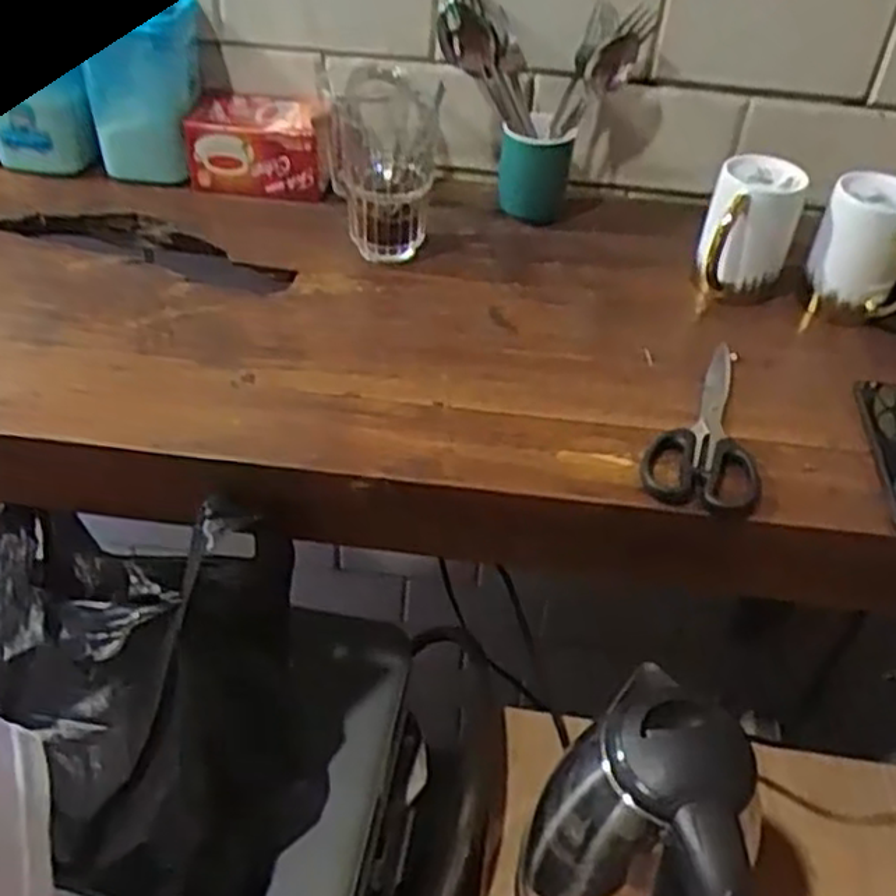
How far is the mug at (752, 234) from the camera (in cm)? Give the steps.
Edge pixels: (772, 155), (729, 299)
Actual span parallel to the image plane ≈ 12.4 cm
Span in pixels = sqrt((772 - 729)^2 + (299 - 155)^2) = 150 px
Focal length ≈ 930 px
Depth = focal length * actual span / span in pixels = 930 * 12.4 / 150 = 76.9 cm
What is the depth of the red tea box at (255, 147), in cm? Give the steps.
Edge pixels: (185, 149), (325, 149)
Actual span parallel to the image plane ≈ 13.1 cm
Span in pixels = 325 - 185 = 140 px
Depth = focal length * actual span / span in pixels = 930 * 13.1 / 140 = 87.0 cm
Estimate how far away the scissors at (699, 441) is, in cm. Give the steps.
Edge pixels: (722, 343), (722, 515)
Actual span parallel to the image plane ≈ 12.0 cm
Span in pixels = 515 - 343 = 172 px
Depth = focal length * actual span / span in pixels = 930 * 12.0 / 172 = 64.9 cm
